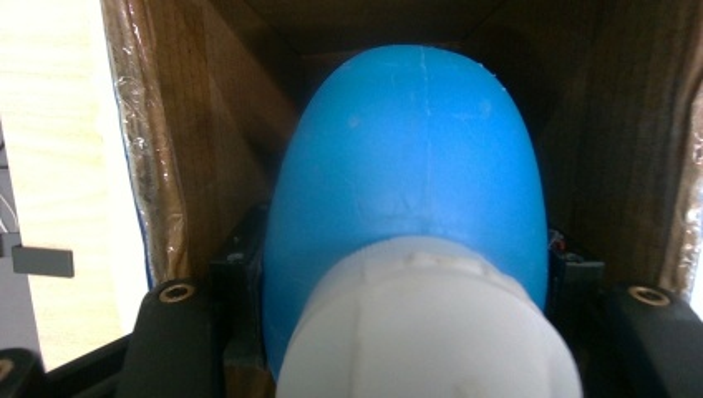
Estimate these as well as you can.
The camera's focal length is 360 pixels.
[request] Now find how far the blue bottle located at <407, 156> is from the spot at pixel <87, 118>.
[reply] 268 millimeters
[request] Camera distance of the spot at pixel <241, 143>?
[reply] 104 millimeters
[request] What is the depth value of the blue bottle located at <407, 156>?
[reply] 64 millimeters
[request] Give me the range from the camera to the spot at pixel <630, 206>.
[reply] 77 millimeters
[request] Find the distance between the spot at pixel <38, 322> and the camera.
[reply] 280 millimeters
